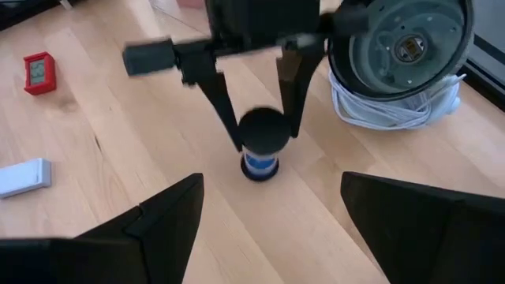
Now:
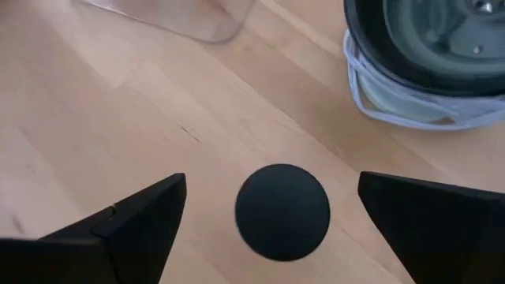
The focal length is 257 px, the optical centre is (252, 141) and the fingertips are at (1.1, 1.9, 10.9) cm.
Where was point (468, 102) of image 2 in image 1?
[403, 112]
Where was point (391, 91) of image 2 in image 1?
[359, 105]
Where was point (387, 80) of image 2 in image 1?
[357, 97]
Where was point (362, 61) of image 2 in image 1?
[341, 87]
